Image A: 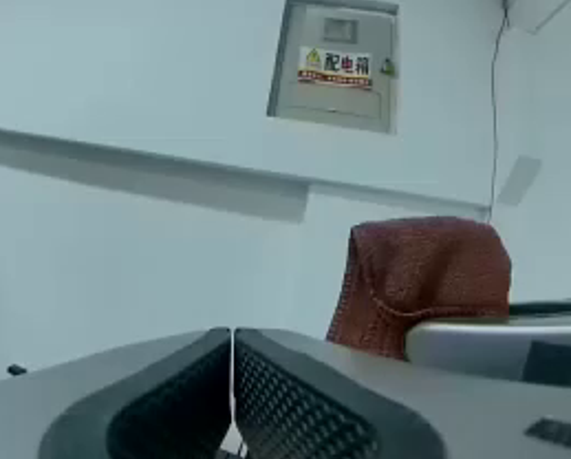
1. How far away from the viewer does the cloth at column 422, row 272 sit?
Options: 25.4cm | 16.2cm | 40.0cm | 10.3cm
16.2cm
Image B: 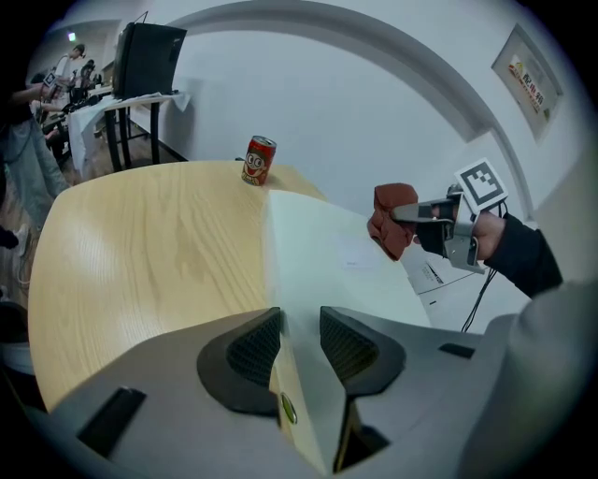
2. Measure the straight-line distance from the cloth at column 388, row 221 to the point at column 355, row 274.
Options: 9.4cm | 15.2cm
15.2cm
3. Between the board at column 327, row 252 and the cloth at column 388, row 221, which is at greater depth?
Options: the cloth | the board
the cloth
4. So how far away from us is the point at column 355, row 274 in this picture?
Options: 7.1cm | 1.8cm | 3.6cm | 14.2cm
14.2cm
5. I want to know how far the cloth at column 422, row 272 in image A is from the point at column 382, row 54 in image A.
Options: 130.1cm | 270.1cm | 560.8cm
130.1cm
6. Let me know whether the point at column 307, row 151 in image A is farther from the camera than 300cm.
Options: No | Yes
No
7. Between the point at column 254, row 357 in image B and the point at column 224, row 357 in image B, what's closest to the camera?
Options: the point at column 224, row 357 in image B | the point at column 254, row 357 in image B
the point at column 224, row 357 in image B
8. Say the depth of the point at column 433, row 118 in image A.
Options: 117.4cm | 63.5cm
117.4cm
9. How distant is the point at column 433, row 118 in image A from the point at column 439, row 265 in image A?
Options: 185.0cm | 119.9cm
119.9cm
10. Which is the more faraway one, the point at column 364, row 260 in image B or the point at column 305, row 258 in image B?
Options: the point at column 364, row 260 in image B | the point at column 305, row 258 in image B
the point at column 364, row 260 in image B
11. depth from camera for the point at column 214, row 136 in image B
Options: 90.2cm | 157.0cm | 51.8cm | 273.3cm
90.2cm
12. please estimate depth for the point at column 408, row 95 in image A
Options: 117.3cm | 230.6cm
117.3cm
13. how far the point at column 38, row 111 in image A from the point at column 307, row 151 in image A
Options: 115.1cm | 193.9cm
115.1cm
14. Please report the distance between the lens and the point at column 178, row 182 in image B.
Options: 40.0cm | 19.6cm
19.6cm
